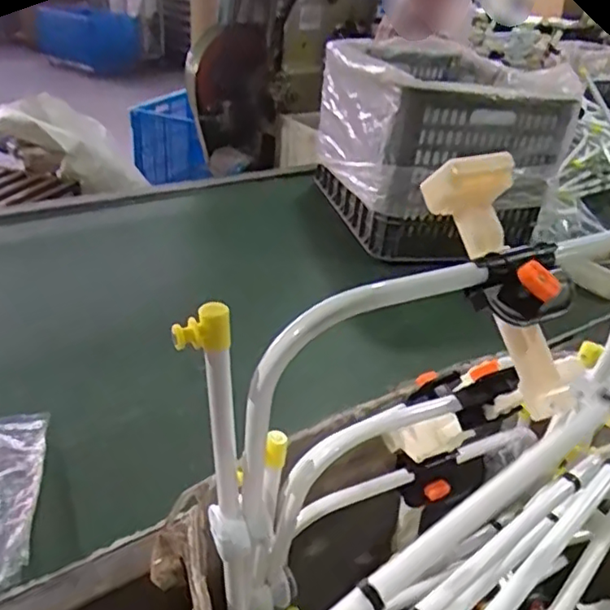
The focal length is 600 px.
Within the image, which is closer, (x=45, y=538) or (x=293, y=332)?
(x=293, y=332)

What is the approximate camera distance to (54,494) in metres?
0.75

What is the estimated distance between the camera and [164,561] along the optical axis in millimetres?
635

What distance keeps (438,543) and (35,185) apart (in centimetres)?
220.0

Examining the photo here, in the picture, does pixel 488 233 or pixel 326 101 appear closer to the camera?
pixel 488 233

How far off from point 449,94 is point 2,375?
102.7 centimetres

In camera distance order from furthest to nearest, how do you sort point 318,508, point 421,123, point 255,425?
1. point 421,123
2. point 318,508
3. point 255,425

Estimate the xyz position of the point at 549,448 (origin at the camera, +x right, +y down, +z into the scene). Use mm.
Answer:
(170, 100, 419)

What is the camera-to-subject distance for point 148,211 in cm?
151.9

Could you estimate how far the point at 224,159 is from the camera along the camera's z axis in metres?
2.47

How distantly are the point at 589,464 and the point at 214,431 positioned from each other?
0.40 m

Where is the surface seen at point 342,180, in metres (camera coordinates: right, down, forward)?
(0.097, -0.318, 1.545)

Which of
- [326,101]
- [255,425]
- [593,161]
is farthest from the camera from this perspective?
[593,161]

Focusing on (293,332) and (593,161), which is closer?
(293,332)

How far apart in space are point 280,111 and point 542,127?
119.1 centimetres

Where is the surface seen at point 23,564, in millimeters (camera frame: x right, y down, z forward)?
(-302, 278, 647)

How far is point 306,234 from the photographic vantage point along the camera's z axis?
193.1 centimetres

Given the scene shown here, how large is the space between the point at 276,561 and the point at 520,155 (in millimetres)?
1060

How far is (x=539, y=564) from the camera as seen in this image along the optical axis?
0.49 meters

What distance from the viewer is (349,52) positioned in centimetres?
165.7

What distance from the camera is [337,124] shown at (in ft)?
5.39

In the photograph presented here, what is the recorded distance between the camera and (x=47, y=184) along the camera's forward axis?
84.68 inches

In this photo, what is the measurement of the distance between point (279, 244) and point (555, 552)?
149.8cm
